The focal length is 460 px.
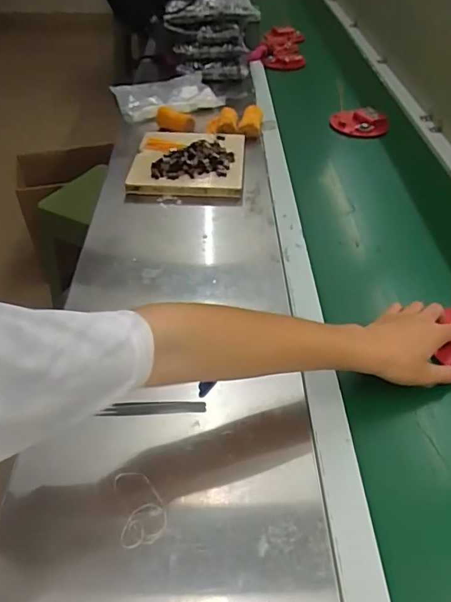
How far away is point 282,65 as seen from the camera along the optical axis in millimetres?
1254

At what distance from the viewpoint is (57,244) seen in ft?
4.371

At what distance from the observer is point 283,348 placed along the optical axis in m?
0.433

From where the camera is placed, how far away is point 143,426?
1.676ft

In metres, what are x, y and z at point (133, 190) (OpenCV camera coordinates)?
(-0.156, -0.185, 0.807)

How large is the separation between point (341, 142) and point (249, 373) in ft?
2.361

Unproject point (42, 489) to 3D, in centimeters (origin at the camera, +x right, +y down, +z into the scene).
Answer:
(-20.6, 21.3, 50.6)

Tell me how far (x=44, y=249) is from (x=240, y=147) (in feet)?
2.435

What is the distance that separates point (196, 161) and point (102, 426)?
1.685ft

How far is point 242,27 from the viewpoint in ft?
3.828

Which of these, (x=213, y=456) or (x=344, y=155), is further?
(x=344, y=155)

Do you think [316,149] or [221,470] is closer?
[221,470]

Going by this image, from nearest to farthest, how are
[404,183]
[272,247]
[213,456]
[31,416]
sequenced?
[31,416] → [213,456] → [272,247] → [404,183]

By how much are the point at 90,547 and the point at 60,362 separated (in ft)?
1.006

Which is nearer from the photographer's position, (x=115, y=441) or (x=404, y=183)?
(x=115, y=441)

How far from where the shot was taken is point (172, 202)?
80.5 cm

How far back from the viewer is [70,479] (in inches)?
20.33

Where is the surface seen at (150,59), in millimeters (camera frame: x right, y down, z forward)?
(-206, -658, 1333)

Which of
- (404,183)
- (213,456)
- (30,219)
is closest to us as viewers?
(213,456)

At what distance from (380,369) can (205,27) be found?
94.2cm

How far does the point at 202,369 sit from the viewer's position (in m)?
0.407

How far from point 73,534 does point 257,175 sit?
2.184 ft

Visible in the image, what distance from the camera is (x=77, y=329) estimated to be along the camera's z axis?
314 mm
